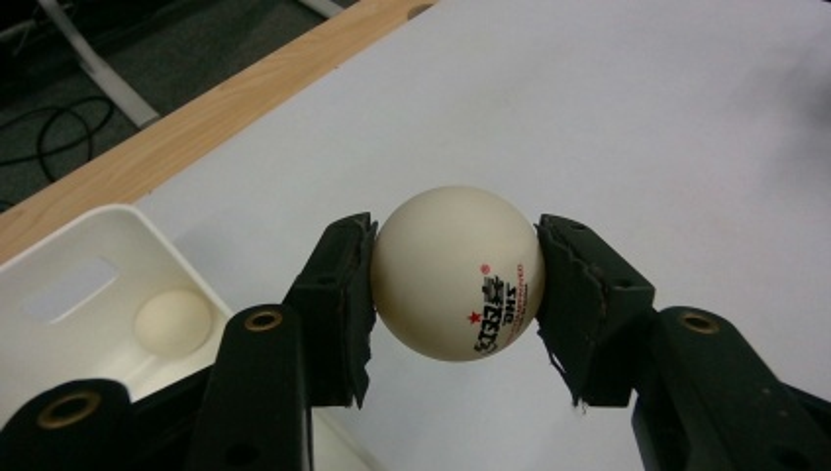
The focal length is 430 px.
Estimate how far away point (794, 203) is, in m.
0.312
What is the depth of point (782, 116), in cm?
35.9
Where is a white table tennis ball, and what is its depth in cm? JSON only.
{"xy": [175, 318], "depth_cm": 24.1}
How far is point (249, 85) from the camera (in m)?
0.435
